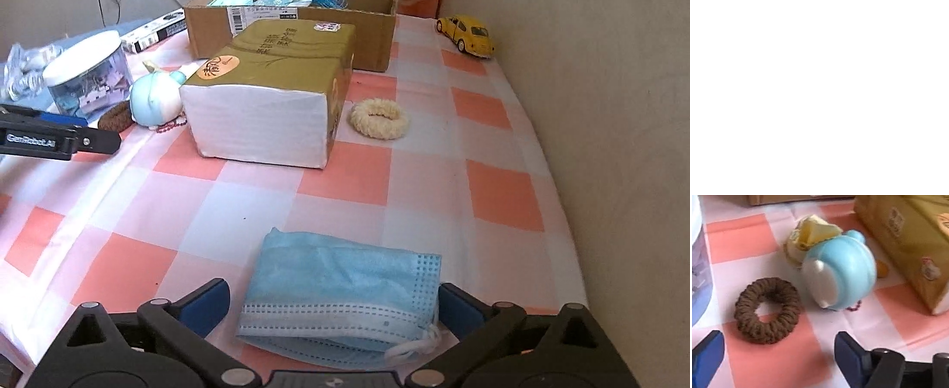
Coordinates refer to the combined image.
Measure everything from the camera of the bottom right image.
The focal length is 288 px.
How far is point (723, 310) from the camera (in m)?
0.19
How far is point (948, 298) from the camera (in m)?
0.18
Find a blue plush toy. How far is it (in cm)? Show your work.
Location: (838, 276)
Edge pixels: (808, 287), (873, 256)
Apparent size = √((873 − 808)² + (287 − 256)²) = 72 px
Real size ≈ 4.5 cm
Distance from the camera = focal length × real size / apparent size = 288 × 4.5 / 72 = 18.0 cm
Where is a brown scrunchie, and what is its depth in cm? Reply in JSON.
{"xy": [768, 314], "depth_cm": 18.9}
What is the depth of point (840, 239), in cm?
17.4
